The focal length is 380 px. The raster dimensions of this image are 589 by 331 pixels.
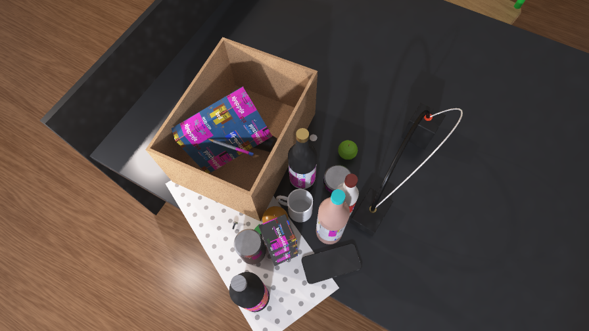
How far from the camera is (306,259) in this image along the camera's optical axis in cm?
104.8

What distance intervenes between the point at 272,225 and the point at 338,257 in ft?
0.837

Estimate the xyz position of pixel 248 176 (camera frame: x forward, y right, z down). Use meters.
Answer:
(1.158, -0.139, 0.033)

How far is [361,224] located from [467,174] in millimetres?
378

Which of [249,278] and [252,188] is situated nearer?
[249,278]

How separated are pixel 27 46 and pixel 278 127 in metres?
1.864

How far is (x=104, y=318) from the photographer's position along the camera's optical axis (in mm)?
1584

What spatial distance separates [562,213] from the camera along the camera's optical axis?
1.098m

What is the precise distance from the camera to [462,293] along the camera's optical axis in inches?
39.90

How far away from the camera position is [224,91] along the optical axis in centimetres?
123.5

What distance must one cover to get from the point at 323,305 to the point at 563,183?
3.210 feet

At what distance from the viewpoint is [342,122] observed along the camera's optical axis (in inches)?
48.63

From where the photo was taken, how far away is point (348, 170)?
3.699ft

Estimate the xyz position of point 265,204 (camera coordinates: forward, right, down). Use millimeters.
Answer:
(1078, -83, 111)

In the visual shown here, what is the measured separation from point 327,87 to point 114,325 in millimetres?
1295

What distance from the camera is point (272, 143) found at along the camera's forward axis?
1.142 meters

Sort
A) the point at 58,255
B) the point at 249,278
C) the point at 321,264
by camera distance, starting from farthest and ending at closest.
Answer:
the point at 58,255 → the point at 321,264 → the point at 249,278

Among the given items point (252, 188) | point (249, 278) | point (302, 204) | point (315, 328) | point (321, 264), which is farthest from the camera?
point (315, 328)

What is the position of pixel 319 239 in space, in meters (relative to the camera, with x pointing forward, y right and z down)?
(1.080, 0.070, 0.210)

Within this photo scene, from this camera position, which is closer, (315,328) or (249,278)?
(249,278)

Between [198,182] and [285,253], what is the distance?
299 millimetres

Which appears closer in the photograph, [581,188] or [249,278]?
[249,278]

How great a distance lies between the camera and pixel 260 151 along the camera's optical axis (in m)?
1.192
